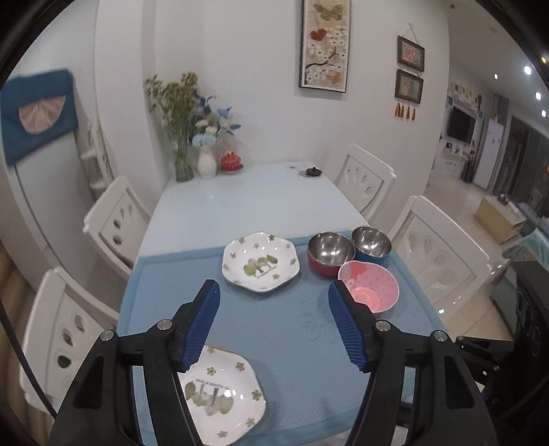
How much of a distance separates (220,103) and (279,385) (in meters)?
1.04

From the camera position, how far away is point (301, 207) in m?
0.74

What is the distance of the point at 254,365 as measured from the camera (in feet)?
1.06

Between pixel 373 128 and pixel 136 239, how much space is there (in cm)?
132.3

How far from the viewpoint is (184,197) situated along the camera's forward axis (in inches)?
31.67

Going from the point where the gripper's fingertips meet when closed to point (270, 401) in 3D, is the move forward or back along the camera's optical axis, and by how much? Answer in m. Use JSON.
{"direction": "forward", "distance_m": 0.137}

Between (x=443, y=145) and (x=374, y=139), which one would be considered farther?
(x=443, y=145)

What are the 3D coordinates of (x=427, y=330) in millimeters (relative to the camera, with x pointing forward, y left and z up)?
(341, -356, -234)

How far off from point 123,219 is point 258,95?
790 millimetres

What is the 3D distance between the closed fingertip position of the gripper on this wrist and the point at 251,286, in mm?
334

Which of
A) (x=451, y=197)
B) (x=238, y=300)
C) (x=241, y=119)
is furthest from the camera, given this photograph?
(x=451, y=197)

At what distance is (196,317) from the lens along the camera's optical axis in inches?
3.23

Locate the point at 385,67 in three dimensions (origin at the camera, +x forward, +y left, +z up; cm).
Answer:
(79.3, -63.9, 91.2)

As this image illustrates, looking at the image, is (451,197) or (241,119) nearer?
(241,119)

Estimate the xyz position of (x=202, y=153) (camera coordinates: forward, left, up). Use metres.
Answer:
(0.874, 0.314, 0.339)

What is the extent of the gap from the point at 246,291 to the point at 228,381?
21.4 cm

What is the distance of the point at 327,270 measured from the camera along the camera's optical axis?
0.46 m

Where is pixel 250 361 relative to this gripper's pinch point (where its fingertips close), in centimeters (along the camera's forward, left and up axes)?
(19.9, 4.0, -21.1)

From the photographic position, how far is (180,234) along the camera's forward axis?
0.62 meters

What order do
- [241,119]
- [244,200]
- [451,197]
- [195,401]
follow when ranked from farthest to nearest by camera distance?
[451,197] → [241,119] → [244,200] → [195,401]

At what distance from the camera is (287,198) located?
796mm

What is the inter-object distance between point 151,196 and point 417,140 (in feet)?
5.49

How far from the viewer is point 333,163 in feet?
3.77

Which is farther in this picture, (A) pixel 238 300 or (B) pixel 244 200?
(B) pixel 244 200

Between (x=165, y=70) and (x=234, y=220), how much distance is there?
784 mm

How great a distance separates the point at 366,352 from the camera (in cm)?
6.5

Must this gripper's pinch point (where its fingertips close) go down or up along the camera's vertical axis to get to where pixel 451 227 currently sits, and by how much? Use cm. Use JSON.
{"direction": "up", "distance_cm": 3.8}
